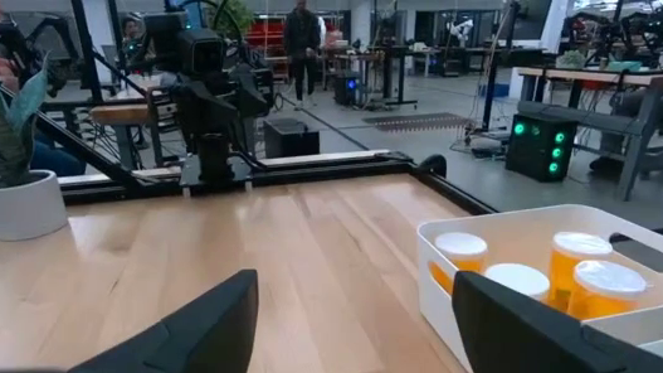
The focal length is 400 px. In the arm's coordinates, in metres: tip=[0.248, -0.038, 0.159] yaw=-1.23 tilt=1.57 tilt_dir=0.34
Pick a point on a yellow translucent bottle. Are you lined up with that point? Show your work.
Yellow translucent bottle: pixel (610, 289)
Spot straight below the gripper: below the image
Error right in the image ≈ 0.202 m
Error up in the image ≈ 0.161 m
Image right, in the arm's axes = (cos(yaw), sin(yaw)) = (cos(-1.23), sin(-1.23)) = (0.334, -0.942)
Image up, in the arm's axes = (-sin(yaw), cos(yaw)) = (0.942, 0.334)
Move = error right · image right + error up · image up = 0.202 · (0.334, -0.942) + 0.161 · (0.942, 0.334) = (0.219, -0.137) m
Target = tip + move = (0.248, -0.038) + (0.219, -0.137) = (0.467, -0.175) m
Length of the move = √(0.219² + (-0.137)²) = 0.258 m
Lined up (within 0.02 m)? 0.258 ≥ 0.02, so no
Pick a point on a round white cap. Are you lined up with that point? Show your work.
Round white cap: pixel (579, 245)
Spot straight below the gripper: below the image
Error right in the image ≈ 0.212 m
Error up in the image ≈ 0.219 m
Image right, in the arm's axes = (cos(yaw), sin(yaw)) = (cos(-1.23), sin(-1.23)) = (0.334, -0.942)
Image up, in the arm's axes = (-sin(yaw), cos(yaw)) = (0.942, 0.334)
Move = error right · image right + error up · image up = 0.212 · (0.334, -0.942) + 0.219 · (0.942, 0.334) = (0.277, -0.127) m
Target = tip + move = (0.248, -0.038) + (0.277, -0.127) = (0.525, -0.165) m
Length of the move = √(0.277² + (-0.127)²) = 0.305 m
Lined up (within 0.02 m)? 0.305 ≥ 0.02, so no
